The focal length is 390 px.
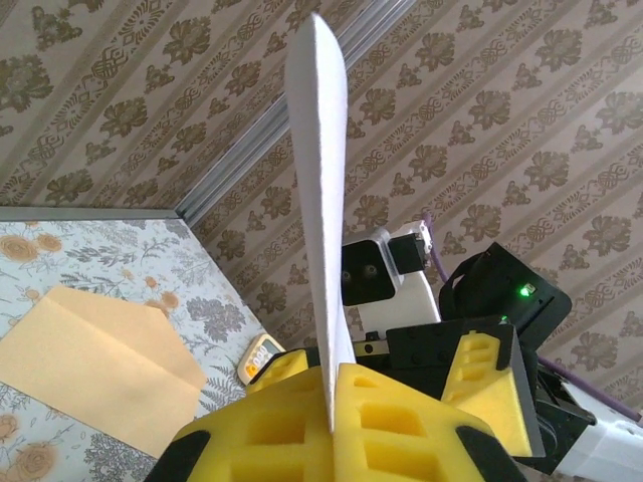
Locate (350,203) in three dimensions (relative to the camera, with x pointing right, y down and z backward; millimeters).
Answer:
(48, -73, -750)

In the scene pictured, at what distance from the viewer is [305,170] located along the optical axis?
0.06 meters

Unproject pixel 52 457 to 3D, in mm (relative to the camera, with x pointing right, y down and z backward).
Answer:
(-240, 190, -341)

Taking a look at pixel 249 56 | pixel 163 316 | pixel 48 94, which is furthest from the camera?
pixel 249 56

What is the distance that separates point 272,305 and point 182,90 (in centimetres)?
44.1

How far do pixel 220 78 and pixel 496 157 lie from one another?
1.555 feet

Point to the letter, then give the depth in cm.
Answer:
[319, 190], 6.2 cm

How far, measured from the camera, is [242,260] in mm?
825

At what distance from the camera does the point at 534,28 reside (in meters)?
0.65

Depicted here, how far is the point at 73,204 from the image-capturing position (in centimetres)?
59.3

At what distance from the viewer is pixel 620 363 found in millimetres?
640

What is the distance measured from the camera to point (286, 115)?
76.2 cm

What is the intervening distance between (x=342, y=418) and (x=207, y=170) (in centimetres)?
77.8

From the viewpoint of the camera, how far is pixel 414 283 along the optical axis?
242 millimetres

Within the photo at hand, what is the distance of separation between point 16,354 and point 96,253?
0.19m

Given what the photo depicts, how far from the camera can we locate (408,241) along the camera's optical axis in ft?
0.76

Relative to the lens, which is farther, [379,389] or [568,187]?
[568,187]

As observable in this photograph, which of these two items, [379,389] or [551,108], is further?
[551,108]
